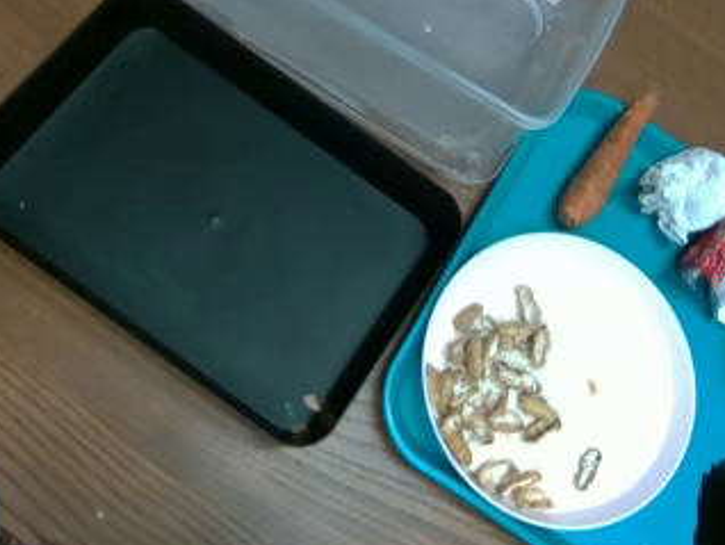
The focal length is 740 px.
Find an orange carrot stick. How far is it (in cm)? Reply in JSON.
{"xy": [587, 197], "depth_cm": 50.6}
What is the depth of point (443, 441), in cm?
44.5
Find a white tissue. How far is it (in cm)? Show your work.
Location: (698, 181)
Edge pixels: (686, 151), (722, 217)
Apparent span = √((722 − 686)² + (217 − 151)²) = 75 px
True span ≈ 5.2 cm
Depth = focal length × true span / apparent span = 740 × 5.2 / 75 = 51.3 cm
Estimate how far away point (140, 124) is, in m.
0.48
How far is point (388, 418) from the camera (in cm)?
44.9
